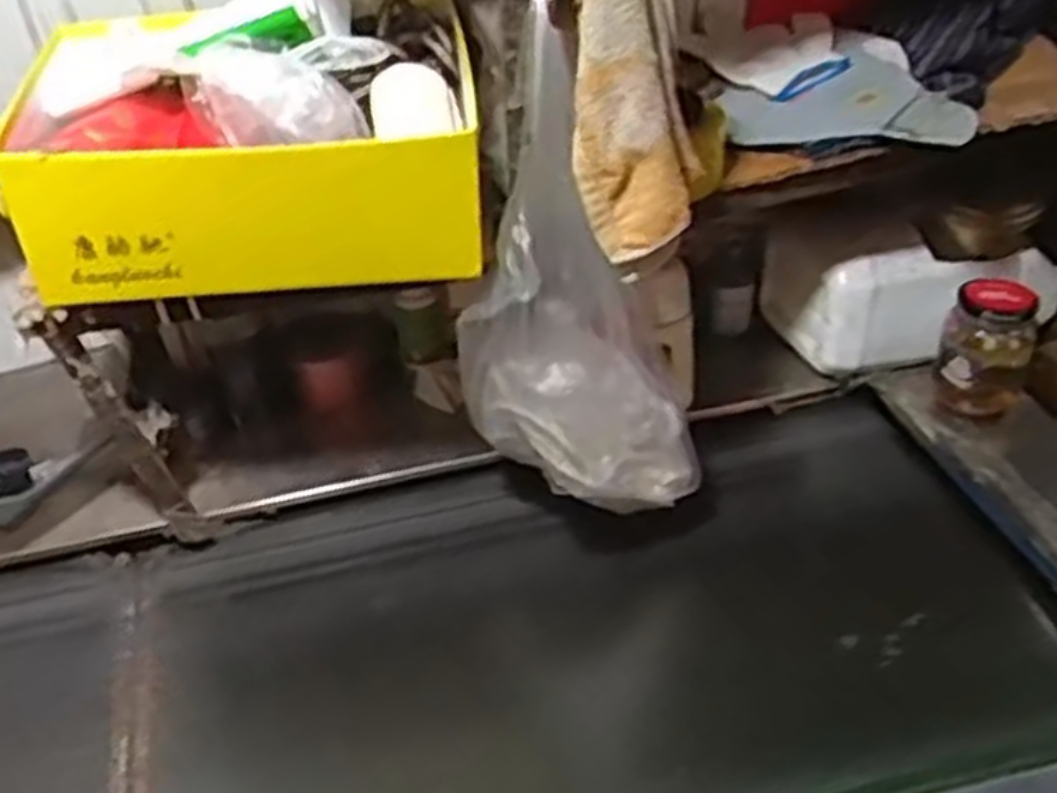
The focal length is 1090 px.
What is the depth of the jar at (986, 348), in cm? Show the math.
Edge pixels: (1004, 278), (969, 419)
Physical size ~ 14.2 cm
Size in the image = sqrt((1004 - 969)**2 + (419 - 278)**2) = 145 px
Depth = focal length * physical size / size in the image = 1090 * 14.2 / 145 = 106.7 cm
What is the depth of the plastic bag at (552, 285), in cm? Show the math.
Edge pixels: (536, 0), (695, 494)
Physical size ~ 41.2 cm
Size in the image = sqrt((695 - 536)**2 + (494 - 0)**2) = 519 px
Depth = focal length * physical size / size in the image = 1090 * 41.2 / 519 = 86.5 cm
